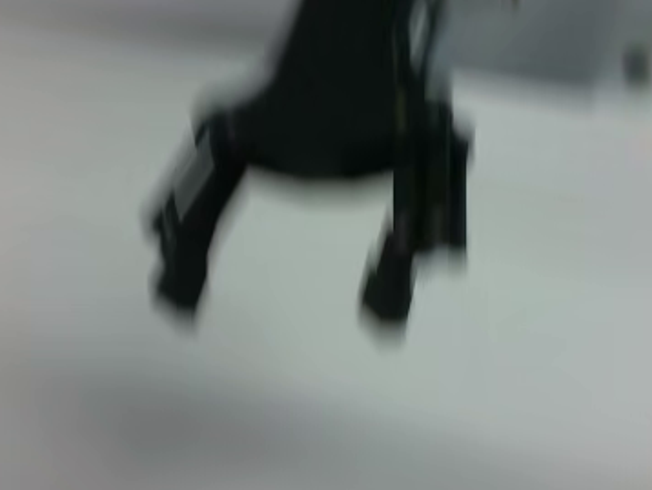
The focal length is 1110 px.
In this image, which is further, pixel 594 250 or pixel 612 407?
pixel 594 250

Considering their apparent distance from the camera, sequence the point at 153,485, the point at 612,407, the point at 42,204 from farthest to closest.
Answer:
the point at 42,204 > the point at 612,407 > the point at 153,485

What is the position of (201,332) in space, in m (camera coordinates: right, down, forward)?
(-0.057, 0.040, 0.506)

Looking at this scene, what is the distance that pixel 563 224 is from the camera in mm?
619

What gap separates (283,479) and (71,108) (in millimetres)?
319

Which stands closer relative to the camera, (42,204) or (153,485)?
(153,485)

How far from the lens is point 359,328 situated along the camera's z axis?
1.715ft

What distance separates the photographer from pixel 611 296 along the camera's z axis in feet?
1.865

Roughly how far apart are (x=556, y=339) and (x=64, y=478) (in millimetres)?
241

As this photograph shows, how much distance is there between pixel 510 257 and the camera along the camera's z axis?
0.588 m

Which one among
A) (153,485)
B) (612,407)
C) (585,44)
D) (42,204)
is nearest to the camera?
(153,485)

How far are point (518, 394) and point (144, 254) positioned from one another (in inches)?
7.60

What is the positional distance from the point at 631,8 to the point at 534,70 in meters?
0.076

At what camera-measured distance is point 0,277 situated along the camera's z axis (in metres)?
0.522

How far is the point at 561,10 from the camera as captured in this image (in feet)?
2.618

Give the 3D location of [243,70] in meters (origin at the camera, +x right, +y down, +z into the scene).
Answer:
(-0.055, -0.116, 0.736)

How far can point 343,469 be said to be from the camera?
447 millimetres

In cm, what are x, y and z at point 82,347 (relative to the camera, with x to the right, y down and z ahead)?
(-10.8, 4.6, 48.8)

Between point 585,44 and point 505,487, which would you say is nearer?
point 505,487

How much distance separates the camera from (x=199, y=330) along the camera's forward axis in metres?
0.507

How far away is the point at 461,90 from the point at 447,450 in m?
0.339

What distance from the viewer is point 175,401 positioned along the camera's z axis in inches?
18.38

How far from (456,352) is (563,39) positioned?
14.55 inches
